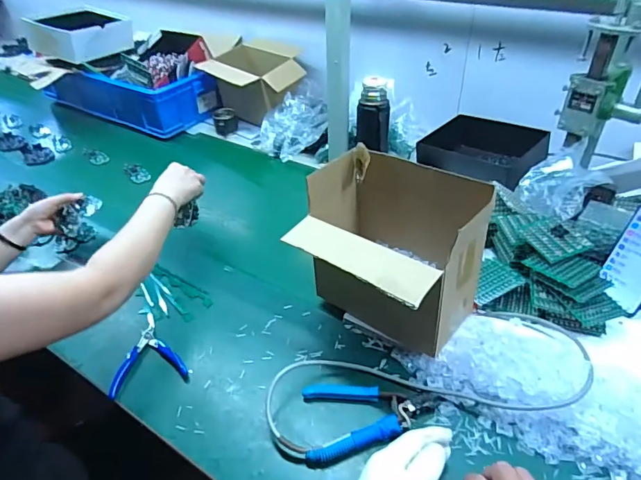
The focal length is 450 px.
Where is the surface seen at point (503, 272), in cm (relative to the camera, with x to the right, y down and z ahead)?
(30.1, 5.4, 74.8)

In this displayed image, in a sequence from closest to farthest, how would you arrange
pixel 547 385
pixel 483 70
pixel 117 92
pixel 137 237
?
pixel 547 385 < pixel 137 237 < pixel 483 70 < pixel 117 92

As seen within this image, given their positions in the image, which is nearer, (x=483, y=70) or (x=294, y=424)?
(x=294, y=424)

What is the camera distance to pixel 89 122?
143.1cm

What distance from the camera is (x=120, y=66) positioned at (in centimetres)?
132.6

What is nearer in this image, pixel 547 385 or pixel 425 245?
pixel 547 385

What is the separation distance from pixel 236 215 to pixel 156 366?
1.411 ft

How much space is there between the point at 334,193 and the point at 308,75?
68.3 centimetres

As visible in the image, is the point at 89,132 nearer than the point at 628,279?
No

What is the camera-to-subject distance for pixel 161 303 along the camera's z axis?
78.6 cm

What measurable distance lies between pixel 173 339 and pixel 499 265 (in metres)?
0.55

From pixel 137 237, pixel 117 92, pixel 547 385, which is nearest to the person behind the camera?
pixel 547 385

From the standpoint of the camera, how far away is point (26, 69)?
1435mm

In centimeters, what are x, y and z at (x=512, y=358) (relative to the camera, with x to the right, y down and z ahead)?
(25.6, 15.9, 60.7)

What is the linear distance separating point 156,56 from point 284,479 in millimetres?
1248

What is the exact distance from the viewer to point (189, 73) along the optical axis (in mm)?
1300

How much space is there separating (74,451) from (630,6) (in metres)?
1.16

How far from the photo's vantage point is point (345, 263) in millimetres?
596

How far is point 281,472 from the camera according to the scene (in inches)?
22.30

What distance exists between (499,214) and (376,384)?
1.286 ft

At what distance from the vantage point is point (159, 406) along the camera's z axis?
25.19 inches

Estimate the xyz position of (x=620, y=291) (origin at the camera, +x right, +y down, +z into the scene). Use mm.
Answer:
(472, 81, 715)

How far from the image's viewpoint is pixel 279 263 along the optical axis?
0.88m
